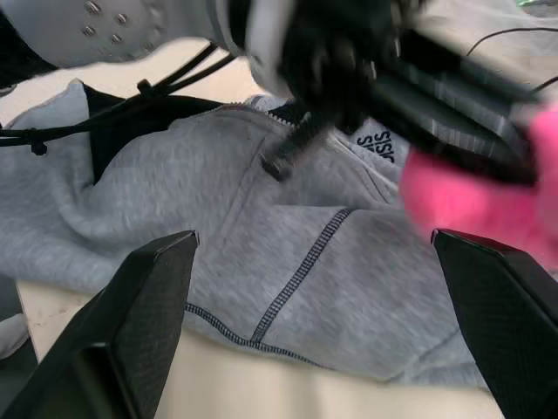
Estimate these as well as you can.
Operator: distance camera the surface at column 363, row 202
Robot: 8.9in
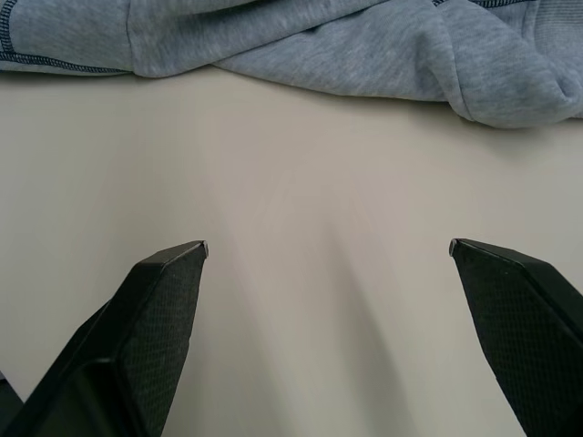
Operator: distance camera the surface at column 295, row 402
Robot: 5.5in
